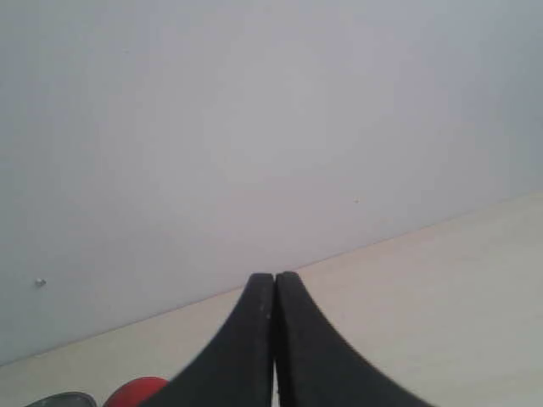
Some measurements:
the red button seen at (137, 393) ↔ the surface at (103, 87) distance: 15.7 inches
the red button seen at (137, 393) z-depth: 16.1 inches
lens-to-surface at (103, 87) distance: 23.3 inches
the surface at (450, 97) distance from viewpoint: 24.3 inches
